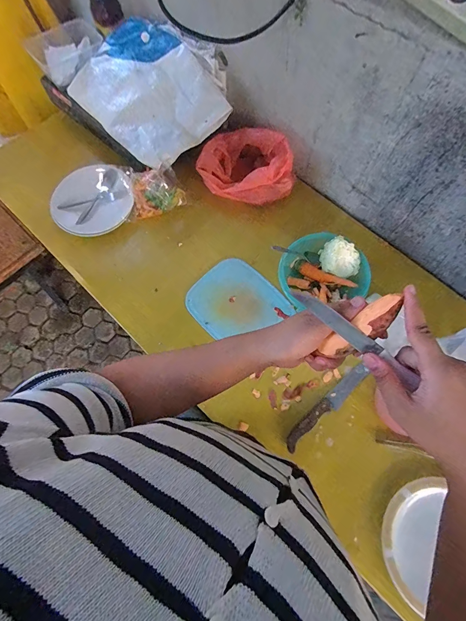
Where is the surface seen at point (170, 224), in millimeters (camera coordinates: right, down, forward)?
(-156, -214, 768)

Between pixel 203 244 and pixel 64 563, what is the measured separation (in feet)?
2.21

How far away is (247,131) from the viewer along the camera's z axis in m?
0.78

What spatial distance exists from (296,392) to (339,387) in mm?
90

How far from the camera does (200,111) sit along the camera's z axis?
2.433 ft

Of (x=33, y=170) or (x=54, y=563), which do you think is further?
(x=33, y=170)

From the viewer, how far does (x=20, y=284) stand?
152.1 cm

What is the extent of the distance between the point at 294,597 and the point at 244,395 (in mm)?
451

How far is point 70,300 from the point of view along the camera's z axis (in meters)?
1.52

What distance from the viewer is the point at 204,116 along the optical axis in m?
0.74

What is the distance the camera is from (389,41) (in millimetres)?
487

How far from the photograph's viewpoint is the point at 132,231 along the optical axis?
2.536 ft

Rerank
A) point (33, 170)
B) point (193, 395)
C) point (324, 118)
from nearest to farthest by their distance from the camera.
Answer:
1. point (193, 395)
2. point (324, 118)
3. point (33, 170)

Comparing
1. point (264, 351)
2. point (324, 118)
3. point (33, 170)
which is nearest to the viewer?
point (264, 351)

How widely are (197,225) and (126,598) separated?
2.338ft

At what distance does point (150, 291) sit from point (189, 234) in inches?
6.79

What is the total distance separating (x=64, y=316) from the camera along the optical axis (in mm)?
1502

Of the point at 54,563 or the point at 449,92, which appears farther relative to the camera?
the point at 449,92

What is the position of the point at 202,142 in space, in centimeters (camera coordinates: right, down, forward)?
(-7.5, -41.8, 77.2)

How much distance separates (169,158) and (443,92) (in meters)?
0.55

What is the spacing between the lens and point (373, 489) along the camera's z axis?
1.936 ft

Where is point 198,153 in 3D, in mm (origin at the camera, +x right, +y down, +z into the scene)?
(-87, -392, 772)
